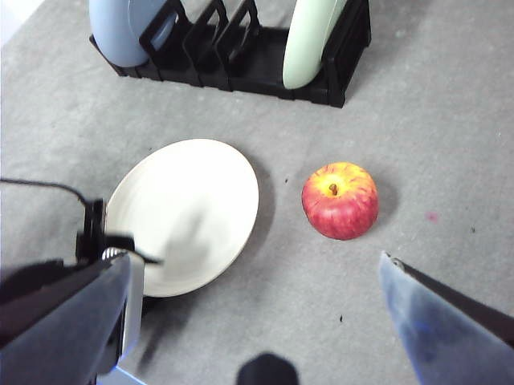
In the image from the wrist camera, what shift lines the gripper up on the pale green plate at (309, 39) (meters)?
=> 0.045 right, then 0.082 up
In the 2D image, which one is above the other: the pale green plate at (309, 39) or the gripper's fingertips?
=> the pale green plate at (309, 39)
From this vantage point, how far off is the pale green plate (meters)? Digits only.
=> 0.350
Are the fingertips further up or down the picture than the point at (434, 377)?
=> up
